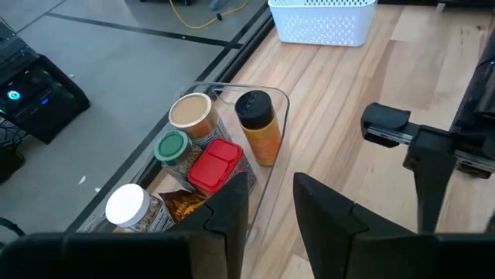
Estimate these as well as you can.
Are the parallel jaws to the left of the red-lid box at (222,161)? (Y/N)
N
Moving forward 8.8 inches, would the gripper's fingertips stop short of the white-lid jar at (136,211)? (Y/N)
N
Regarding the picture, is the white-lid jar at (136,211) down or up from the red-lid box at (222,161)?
down
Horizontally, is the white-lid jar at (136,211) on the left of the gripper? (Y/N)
Y
